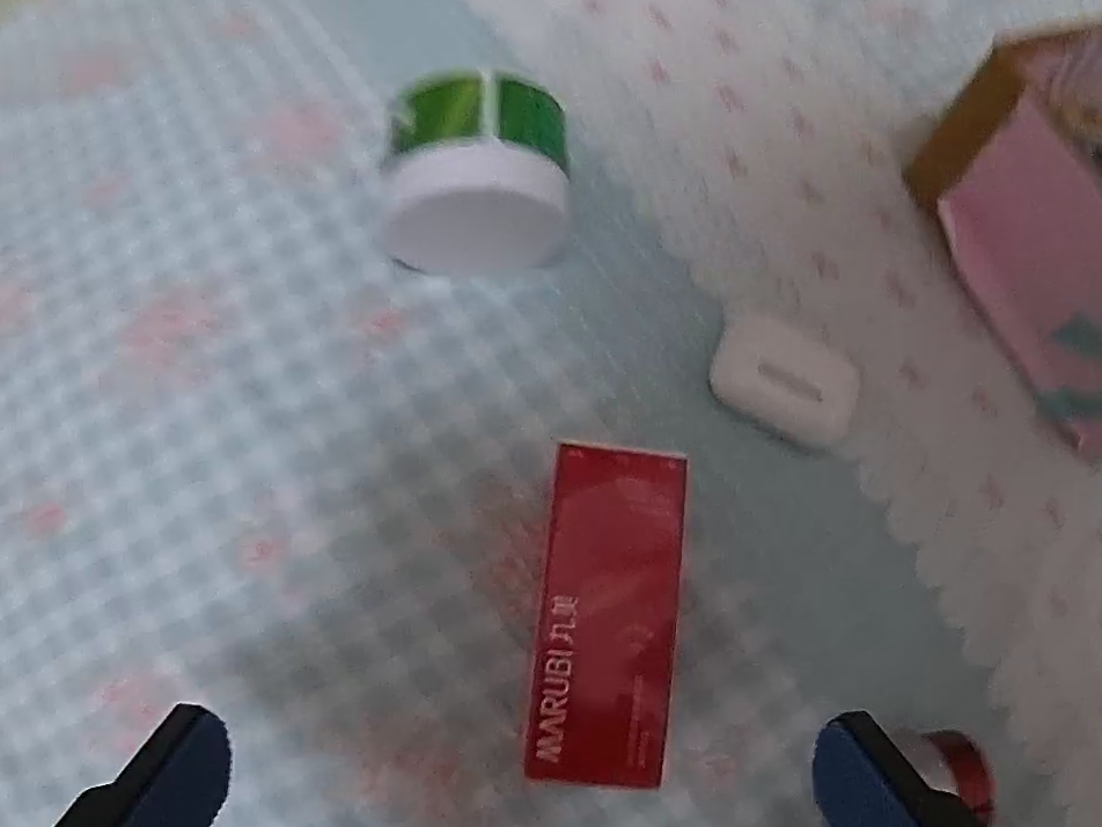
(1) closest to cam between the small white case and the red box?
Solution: red box
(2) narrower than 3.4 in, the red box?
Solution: Yes
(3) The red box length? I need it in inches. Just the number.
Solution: 3.9
